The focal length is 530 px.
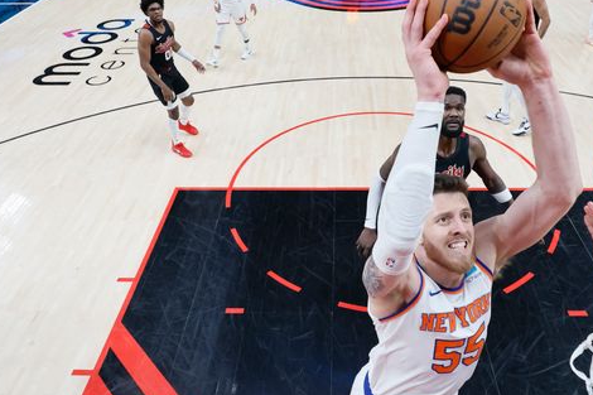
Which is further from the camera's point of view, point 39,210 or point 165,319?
point 39,210

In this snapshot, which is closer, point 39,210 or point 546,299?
point 546,299

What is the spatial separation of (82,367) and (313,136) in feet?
12.1

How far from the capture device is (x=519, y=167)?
5.67 m

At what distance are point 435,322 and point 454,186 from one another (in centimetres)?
52

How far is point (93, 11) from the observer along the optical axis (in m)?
11.4

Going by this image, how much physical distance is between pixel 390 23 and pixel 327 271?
6.89 metres

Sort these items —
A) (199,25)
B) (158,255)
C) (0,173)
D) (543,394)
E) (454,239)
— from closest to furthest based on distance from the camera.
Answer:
(454,239)
(543,394)
(158,255)
(0,173)
(199,25)

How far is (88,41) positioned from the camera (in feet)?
32.6

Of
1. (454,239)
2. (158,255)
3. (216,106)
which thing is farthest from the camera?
(216,106)

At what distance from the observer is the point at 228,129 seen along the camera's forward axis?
22.7 ft

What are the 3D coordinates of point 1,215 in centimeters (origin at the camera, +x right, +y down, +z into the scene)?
(-284, 19, 565)

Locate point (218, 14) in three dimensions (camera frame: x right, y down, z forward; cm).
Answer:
(-115, -280, 856)

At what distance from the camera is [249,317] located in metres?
4.18

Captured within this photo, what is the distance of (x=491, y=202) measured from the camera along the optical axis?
5.02 metres

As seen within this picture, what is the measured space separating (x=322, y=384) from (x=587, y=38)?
8.23m

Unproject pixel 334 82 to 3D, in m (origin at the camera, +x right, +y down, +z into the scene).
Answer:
(0.59, -1.69, 7.97)

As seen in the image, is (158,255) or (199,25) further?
(199,25)

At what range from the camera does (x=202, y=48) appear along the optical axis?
30.5 feet

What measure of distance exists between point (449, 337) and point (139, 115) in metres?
6.24

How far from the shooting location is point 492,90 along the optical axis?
7.42 meters

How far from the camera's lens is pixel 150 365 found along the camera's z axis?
391 centimetres

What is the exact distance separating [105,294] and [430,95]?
3868mm
